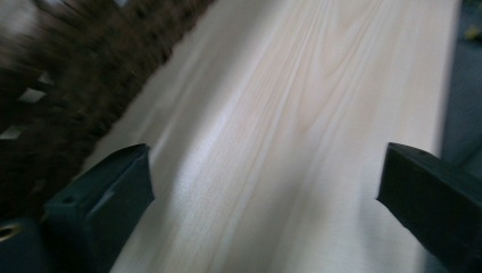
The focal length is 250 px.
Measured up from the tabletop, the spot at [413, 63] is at 0.0 centimeters.
